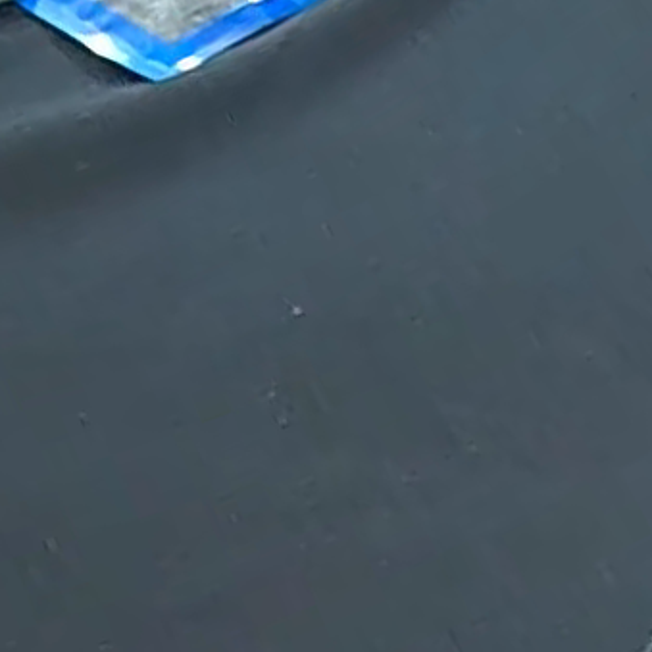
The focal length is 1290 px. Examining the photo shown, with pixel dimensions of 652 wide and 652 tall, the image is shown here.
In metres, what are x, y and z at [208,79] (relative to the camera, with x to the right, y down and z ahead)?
(-0.034, -0.071, 0.370)

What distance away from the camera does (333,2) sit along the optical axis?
39.8 centimetres

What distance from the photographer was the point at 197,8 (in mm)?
385

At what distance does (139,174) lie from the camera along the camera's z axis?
0.348 m

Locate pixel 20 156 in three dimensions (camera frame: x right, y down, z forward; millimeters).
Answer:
(-82, -46, 343)

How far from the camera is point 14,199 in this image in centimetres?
33.9

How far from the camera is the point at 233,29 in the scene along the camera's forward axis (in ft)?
1.254

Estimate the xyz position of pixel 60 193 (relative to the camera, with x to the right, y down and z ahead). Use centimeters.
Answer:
(-7.2, -3.6, 34.5)

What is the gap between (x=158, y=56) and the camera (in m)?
0.372

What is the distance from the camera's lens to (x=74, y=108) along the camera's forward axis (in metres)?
0.354

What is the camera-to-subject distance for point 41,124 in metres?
0.349

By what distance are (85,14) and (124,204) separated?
0.073 metres

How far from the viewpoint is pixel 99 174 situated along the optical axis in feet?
1.139
